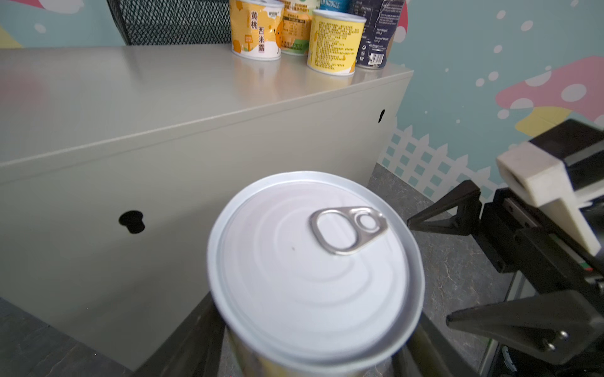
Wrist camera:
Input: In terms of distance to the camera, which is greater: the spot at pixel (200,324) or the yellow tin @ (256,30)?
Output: yellow tin @ (256,30)
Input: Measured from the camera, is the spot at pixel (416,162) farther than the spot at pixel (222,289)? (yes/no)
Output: Yes.
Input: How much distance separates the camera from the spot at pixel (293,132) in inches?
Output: 10
